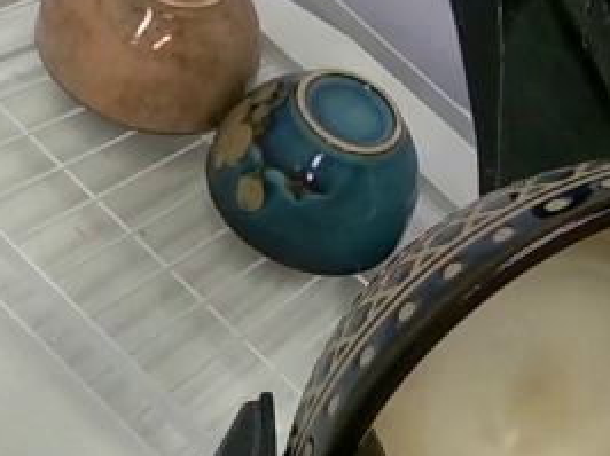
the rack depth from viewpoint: 51.0 centimetres
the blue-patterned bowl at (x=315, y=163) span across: 11.3 centimetres
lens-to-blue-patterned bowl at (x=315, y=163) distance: 45.8 centimetres
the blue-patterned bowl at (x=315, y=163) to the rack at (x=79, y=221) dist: 14.8 centimetres
